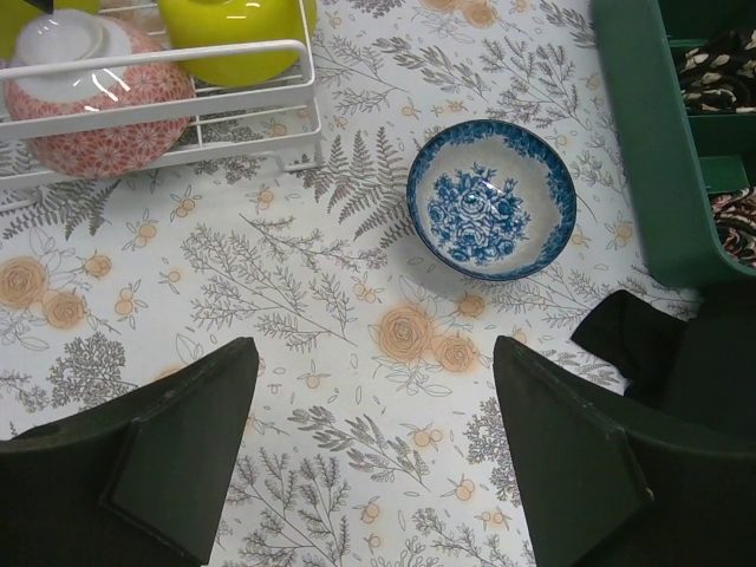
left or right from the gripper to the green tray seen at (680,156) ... right
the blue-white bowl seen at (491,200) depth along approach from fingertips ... 20.8cm
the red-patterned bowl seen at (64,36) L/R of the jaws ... left
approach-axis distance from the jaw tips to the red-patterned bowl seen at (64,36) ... 20.7cm
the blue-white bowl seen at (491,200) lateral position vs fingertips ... right 9.0cm
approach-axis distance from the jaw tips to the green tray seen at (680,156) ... 19.2cm
